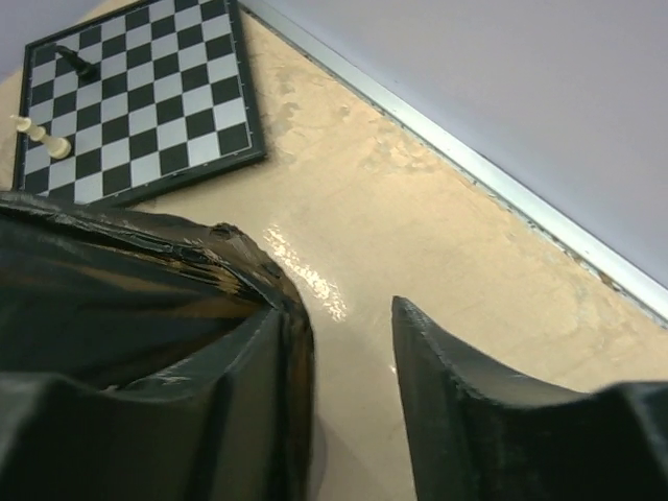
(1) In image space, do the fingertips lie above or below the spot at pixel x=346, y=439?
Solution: above
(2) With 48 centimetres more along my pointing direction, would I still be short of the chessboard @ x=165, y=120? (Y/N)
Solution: N
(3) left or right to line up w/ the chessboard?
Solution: left
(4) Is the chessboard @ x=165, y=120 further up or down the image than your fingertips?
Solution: up
